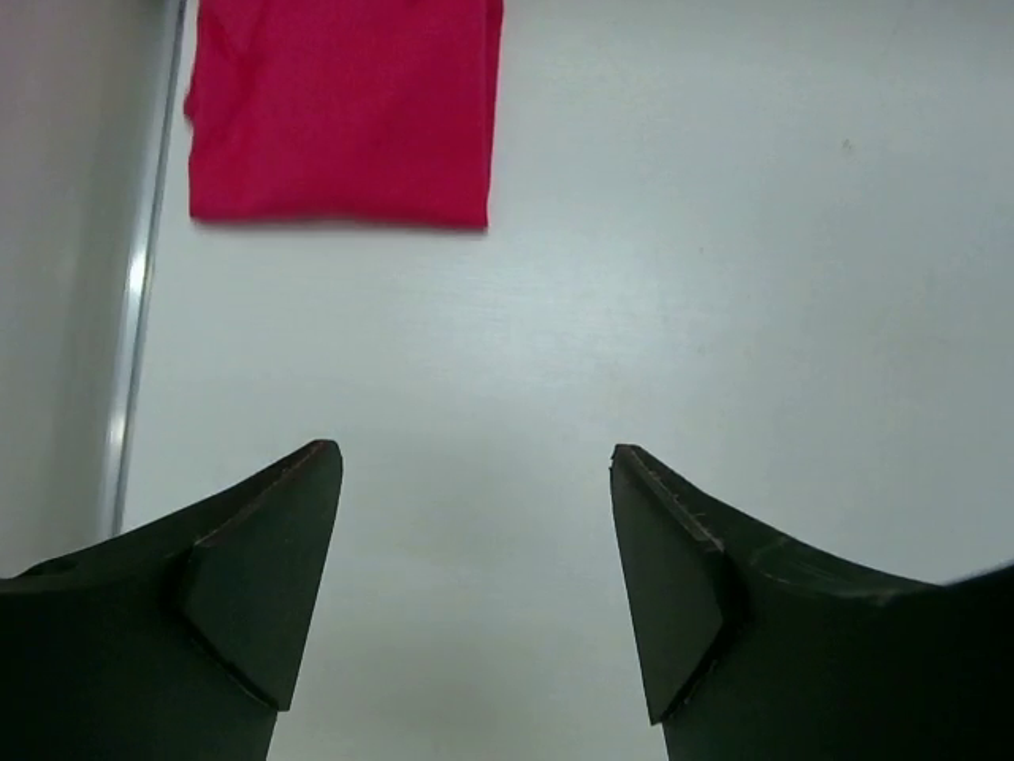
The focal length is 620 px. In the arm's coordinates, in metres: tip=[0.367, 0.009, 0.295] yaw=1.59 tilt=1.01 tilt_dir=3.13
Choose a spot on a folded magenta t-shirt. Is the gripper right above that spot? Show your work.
Folded magenta t-shirt: pixel (341, 111)
Going straight down, the gripper lands at: (472, 461)
Gap right in the image ≈ -0.096 m
Gap up in the image ≈ 0.251 m
Image right, in the arm's axes = (cos(yaw), sin(yaw)) = (cos(1.59), sin(1.59)) = (-0.019, 1.000)
Image up, in the arm's axes = (-sin(yaw), cos(yaw)) = (-1.000, -0.019)
Move = gap right · image right + gap up · image up = -0.096 · (-0.019, 1.000) + 0.251 · (-1.000, -0.019) = (-0.249, -0.101) m
Goal = tip + move = (0.367, 0.009) + (-0.249, -0.101) = (0.118, -0.092) m
Length of the move = √((-0.249)² + (-0.101)²) = 0.269 m
Lined up (within 0.02 m)? 0.269 ≥ 0.02, so no
